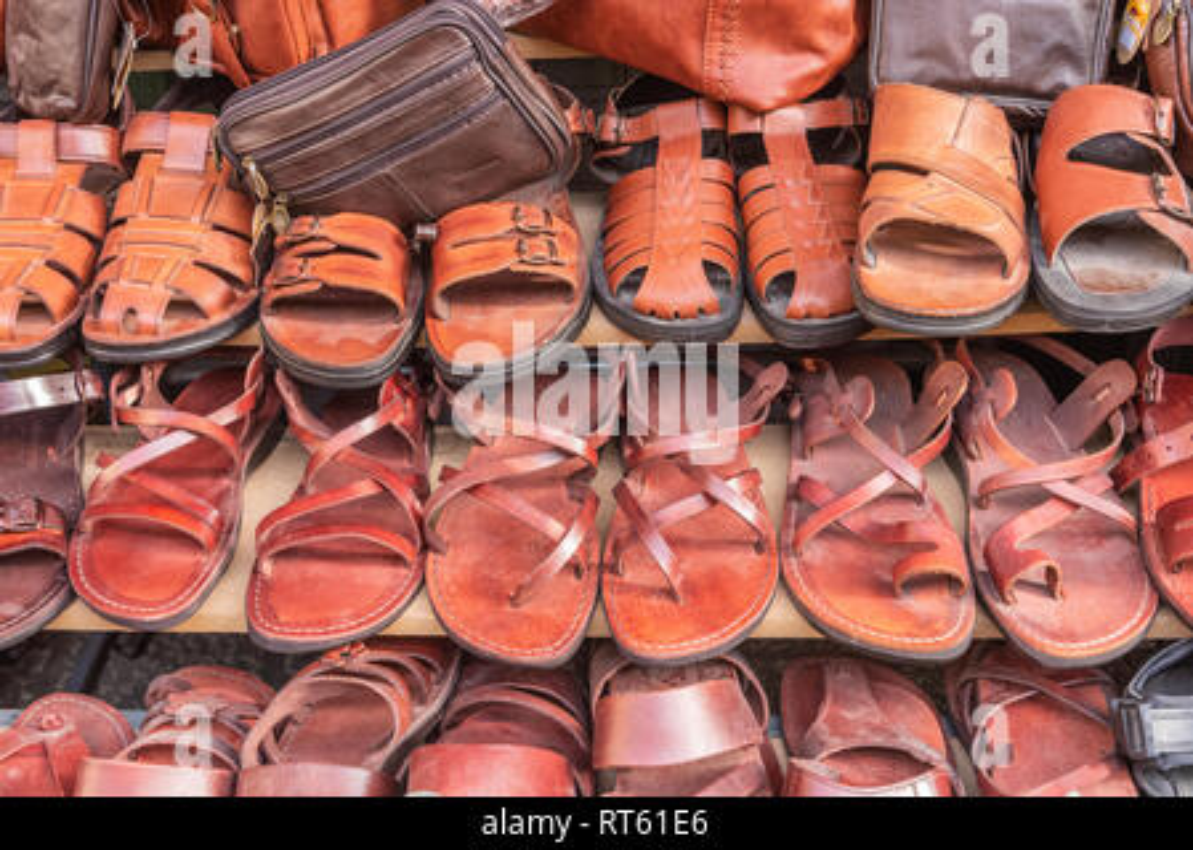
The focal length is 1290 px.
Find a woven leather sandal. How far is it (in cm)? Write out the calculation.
Pixel: (174, 490)
Opposite edges: (115, 620), (235, 351)
Size in pixels = sqrt((235 - 115)^2 + (620 - 351)^2) = 295 px
True size: about 17.9 cm
Distance from the camera = focal length * true size / size in pixels = 1290 * 17.9 / 295 = 78.3 cm
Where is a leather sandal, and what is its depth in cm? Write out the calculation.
Pixel: (1050, 506)
Opposite edges: (1026, 341), (1082, 665)
Size in pixels = sqrt((1082 - 1026)^2 + (665 - 341)^2) = 329 px
True size: about 19.1 cm
Distance from the camera = focal length * true size / size in pixels = 1290 * 19.1 / 329 = 74.9 cm
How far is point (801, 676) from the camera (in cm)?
81.7
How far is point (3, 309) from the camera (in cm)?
76.1
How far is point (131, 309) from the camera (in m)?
0.762
